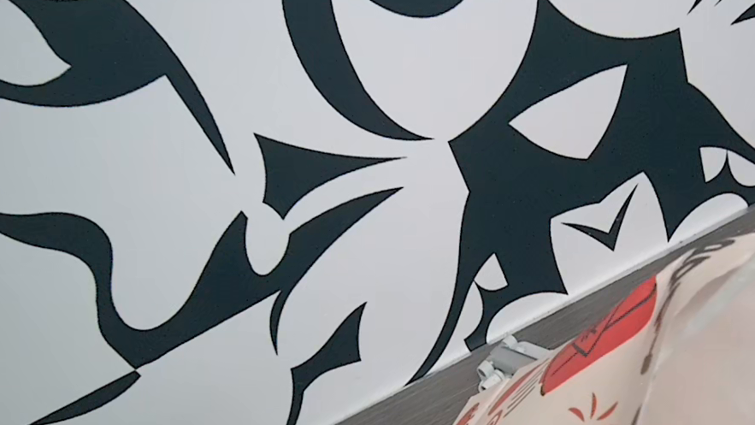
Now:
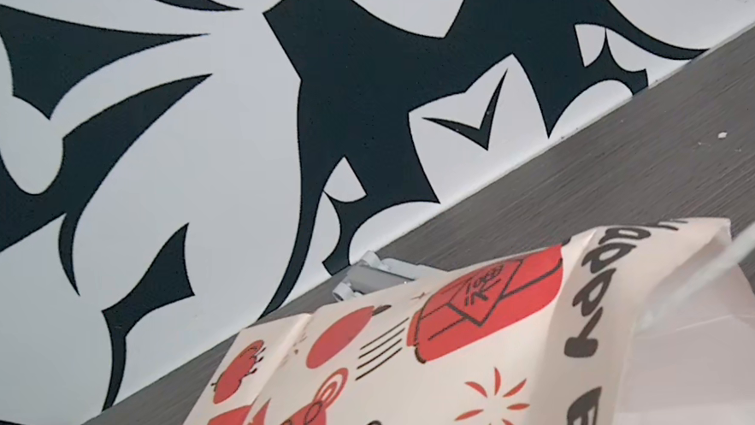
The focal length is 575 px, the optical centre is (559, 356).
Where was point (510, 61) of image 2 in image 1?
[640, 178]
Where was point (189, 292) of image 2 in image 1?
[357, 358]
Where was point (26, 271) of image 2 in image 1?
[244, 333]
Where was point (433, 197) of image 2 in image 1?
[562, 289]
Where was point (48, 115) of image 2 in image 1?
[283, 217]
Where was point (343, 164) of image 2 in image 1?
[492, 259]
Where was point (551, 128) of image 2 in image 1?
[671, 233]
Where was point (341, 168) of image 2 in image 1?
[490, 262]
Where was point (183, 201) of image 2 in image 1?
[366, 285]
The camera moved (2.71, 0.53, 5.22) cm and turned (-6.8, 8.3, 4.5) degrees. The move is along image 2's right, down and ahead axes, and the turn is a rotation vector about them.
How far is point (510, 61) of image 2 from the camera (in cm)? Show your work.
Match in image 1: (640, 178)
Lens distortion: small, but non-square pixels can throw off triangulation
Depth ≈ 50.4 cm
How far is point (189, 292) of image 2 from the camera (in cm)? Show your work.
Match in image 1: (357, 358)
Lens distortion: small
Without the rotation = (357, 358) rotated by (6.8, -8.3, -4.5) degrees = (254, 308)
Disparity in x = 254 − 189 = 65 px
Pixels from centre = 254 − 559 = -305 px
Depth = (focal length × move right − pixels from centre × move ahead) / disparity = (575 × 2.71 − (-305) × 5.22) / 65 = (1558.25 − (-1592.1)) / 65 = 3150.35 / 65 = 48.5 cm
